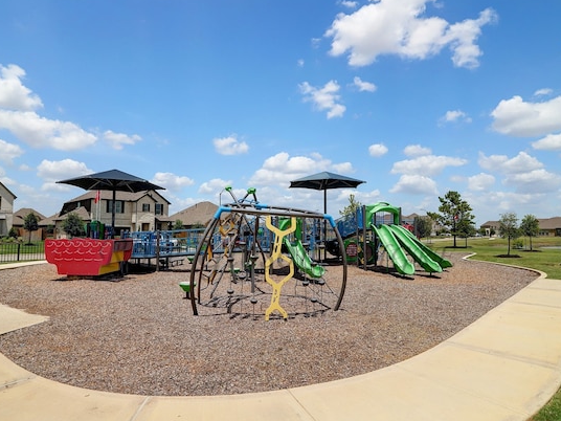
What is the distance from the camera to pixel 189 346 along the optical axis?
5352 millimetres

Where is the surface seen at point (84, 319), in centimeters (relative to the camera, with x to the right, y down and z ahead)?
(-434, 242, 689)

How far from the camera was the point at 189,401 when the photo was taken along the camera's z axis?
137 inches

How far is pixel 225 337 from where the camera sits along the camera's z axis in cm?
582

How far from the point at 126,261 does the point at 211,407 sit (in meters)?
12.5

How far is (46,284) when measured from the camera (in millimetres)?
11224

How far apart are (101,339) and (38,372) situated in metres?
1.37

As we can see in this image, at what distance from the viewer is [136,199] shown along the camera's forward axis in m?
45.9

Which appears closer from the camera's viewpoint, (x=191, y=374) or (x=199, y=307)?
(x=191, y=374)

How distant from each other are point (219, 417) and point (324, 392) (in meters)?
1.27

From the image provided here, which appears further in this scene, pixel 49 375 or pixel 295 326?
pixel 295 326

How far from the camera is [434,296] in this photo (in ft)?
31.6

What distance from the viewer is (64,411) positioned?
3.26 meters

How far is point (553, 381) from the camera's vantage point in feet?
13.2

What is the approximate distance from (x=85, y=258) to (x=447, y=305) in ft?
41.8

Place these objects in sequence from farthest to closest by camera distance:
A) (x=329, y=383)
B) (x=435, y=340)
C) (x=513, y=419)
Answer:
(x=435, y=340), (x=329, y=383), (x=513, y=419)

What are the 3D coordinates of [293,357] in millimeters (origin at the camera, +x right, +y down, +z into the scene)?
(194, 2270, 4906)

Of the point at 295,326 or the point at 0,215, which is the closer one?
the point at 295,326

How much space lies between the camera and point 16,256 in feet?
72.5

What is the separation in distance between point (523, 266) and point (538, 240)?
2368 inches

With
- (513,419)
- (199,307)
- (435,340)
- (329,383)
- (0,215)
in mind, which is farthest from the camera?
(0,215)

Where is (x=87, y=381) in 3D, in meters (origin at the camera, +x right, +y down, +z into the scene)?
(-2.48, 2.20, 4.00)

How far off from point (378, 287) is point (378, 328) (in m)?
4.95
